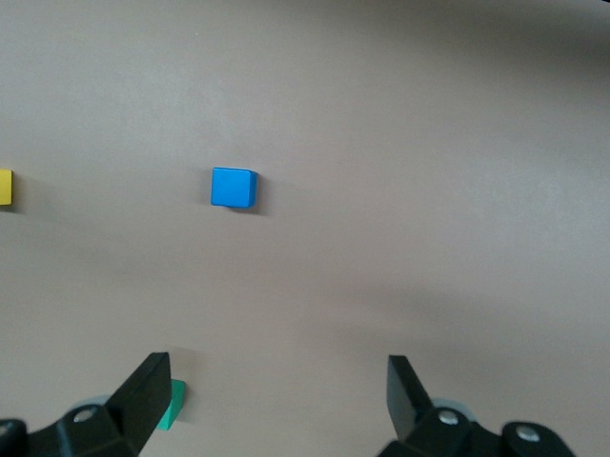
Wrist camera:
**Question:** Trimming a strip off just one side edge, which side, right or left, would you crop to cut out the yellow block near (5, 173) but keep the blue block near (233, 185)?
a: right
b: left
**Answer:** b

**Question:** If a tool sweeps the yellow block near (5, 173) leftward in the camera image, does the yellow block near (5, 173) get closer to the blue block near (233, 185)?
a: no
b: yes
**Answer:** a

